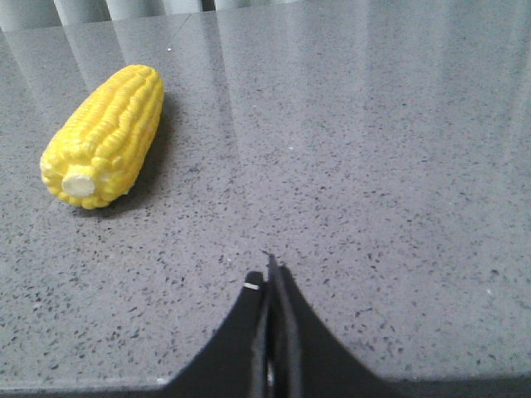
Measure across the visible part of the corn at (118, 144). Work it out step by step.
Actual size ≈ 4.9 cm
Edges: (76, 110), (142, 163)
Apparent size = √((142 - 76)² + (163 - 110)²) = 85 px
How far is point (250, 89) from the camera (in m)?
0.374
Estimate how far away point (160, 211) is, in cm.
23.4
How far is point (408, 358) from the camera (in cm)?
14.7
